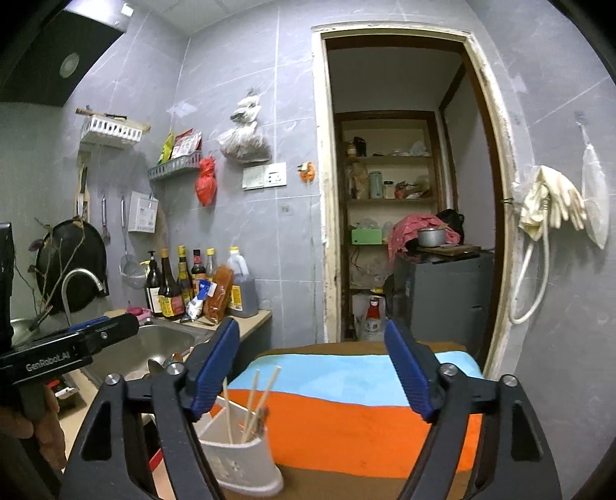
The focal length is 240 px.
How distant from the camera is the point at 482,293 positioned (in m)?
1.020

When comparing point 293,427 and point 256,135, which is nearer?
point 293,427

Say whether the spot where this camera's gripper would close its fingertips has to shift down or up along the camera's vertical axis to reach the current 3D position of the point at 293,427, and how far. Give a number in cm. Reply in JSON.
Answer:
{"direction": "down", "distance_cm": 23.4}

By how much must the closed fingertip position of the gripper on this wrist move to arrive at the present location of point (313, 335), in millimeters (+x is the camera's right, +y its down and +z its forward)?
(13, 251, 732)

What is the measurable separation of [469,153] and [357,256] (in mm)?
1273

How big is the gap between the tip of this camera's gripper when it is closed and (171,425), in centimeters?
9.2

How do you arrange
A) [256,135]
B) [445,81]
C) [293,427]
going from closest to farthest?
1. [293,427]
2. [256,135]
3. [445,81]

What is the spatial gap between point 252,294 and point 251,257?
13.9cm

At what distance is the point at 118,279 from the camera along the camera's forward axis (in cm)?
69.8

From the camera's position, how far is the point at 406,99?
1.644 metres

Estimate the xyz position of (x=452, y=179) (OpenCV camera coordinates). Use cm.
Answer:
(114.7, -64.3, 157.4)

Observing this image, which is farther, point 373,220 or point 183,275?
point 373,220

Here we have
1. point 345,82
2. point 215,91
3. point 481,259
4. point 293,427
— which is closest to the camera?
point 293,427

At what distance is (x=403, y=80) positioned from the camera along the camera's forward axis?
1559 millimetres

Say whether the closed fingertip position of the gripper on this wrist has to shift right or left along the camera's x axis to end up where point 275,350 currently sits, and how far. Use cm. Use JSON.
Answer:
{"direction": "left", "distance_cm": 9.1}

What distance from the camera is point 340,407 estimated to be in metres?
0.355

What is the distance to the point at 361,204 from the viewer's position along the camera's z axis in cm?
204.2

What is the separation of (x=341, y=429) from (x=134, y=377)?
696 mm

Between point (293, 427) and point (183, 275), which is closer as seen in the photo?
point (293, 427)

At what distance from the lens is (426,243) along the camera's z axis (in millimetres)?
1332

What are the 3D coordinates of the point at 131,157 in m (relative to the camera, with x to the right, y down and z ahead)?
(-0.751, -0.430, 0.719)

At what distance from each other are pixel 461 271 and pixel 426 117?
4.866 feet

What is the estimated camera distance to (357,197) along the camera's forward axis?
196.6cm

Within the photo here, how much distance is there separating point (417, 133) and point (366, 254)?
1258mm

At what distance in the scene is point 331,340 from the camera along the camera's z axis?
859 millimetres

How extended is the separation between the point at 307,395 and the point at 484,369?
88.9 centimetres

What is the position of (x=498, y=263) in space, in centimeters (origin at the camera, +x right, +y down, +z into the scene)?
(75.9, 1.6, 73.0)
